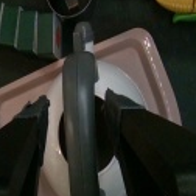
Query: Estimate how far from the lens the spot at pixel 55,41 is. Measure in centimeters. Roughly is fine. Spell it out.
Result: Twenty-five centimetres
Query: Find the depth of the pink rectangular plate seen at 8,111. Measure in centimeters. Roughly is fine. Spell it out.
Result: Twenty-eight centimetres
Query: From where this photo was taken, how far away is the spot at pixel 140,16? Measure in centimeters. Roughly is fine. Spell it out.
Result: Twenty-seven centimetres
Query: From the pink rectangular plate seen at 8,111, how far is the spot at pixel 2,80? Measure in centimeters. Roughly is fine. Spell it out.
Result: Three centimetres
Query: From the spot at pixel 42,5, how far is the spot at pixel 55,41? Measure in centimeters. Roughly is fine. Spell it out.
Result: Six centimetres
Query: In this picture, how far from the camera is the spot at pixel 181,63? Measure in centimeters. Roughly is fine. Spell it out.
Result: Twenty-six centimetres
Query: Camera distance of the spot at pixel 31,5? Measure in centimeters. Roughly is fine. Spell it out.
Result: Twenty-eight centimetres
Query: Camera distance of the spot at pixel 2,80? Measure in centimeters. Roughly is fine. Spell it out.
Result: Twenty-eight centimetres
